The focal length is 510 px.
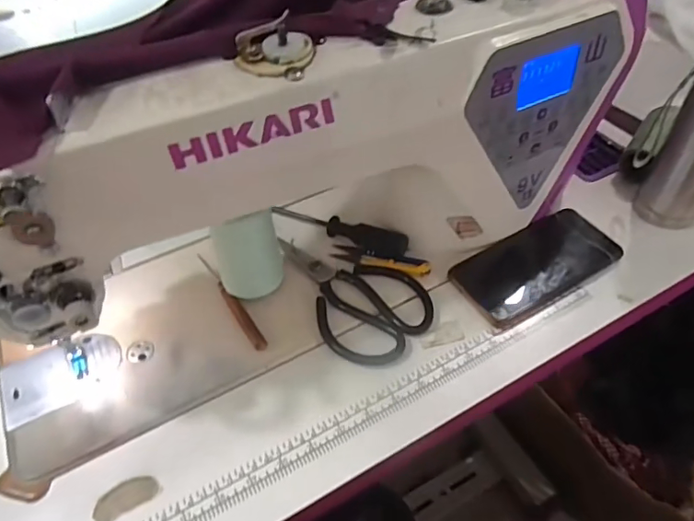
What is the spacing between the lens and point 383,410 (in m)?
0.42

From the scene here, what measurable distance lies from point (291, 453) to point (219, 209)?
19.2 cm

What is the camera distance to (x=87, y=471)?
0.39 meters

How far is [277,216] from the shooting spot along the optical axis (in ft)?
1.81

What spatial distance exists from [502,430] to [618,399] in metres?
0.27

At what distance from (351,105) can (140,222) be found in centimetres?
16.3

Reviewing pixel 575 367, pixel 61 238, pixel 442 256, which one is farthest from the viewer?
pixel 575 367

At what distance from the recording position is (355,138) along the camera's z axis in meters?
0.38

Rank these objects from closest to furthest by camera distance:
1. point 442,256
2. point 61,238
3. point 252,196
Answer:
1. point 61,238
2. point 252,196
3. point 442,256

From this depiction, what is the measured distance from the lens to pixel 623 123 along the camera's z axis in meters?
0.65

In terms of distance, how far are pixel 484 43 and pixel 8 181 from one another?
1.046ft

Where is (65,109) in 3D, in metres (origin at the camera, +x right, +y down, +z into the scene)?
(-0.167, -0.089, 0.304)

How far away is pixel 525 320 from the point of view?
1.526 ft

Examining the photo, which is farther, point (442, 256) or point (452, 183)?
point (442, 256)

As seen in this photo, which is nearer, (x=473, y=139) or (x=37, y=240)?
(x=37, y=240)

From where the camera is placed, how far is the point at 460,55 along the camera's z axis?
0.37 meters

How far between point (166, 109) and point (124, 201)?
0.06m

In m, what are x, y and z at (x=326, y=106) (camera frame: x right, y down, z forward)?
(-0.014, -0.104, 0.344)

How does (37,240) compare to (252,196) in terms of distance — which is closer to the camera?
(37,240)

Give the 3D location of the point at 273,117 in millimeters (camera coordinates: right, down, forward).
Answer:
(-47, -93, 333)

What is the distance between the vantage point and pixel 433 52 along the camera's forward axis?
36.0cm

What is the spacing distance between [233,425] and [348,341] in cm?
11.7

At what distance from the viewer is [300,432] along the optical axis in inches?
15.89
